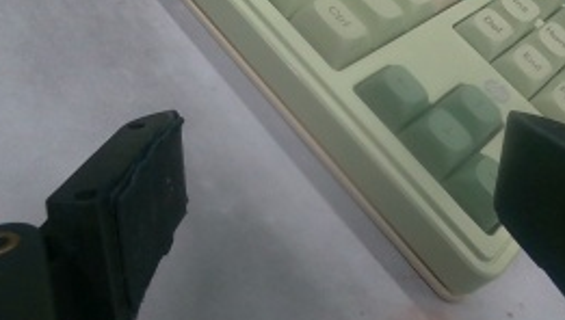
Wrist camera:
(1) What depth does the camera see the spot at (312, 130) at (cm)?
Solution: 14.7
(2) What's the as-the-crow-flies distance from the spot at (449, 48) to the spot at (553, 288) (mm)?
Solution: 89
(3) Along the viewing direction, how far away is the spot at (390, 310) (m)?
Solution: 0.134
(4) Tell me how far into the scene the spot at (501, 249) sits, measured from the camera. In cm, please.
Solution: 13.0
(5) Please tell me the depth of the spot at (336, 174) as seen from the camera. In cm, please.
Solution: 14.7
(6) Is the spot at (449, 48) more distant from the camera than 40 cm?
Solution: No.
